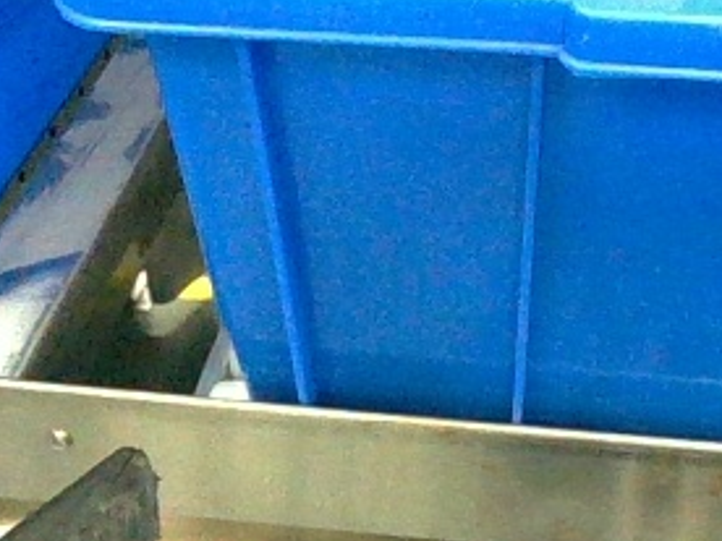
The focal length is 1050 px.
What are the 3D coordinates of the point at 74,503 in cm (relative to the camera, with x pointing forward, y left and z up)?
(9.2, 2.4, -2.0)

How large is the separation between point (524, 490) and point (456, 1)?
0.469ft

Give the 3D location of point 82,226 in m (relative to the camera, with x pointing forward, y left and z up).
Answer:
(0.402, 0.102, 0.017)

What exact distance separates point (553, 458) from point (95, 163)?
9.40 inches

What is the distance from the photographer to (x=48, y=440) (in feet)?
1.03

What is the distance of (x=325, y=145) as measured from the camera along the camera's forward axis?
0.839 ft

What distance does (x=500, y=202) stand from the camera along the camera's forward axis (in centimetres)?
25.8

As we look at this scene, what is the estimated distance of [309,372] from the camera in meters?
0.31

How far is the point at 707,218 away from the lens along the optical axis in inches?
9.78

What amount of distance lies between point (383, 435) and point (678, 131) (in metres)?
0.12

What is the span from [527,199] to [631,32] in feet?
0.20

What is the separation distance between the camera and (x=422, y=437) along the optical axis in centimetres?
28.5

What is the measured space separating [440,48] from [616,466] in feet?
0.41

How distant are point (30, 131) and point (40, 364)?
118mm

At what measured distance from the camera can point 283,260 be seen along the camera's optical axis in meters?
0.28

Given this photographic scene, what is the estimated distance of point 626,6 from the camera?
20.3cm

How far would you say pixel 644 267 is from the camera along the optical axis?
26.6 centimetres

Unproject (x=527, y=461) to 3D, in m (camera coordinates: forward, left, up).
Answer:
(0.282, -0.046, -0.052)
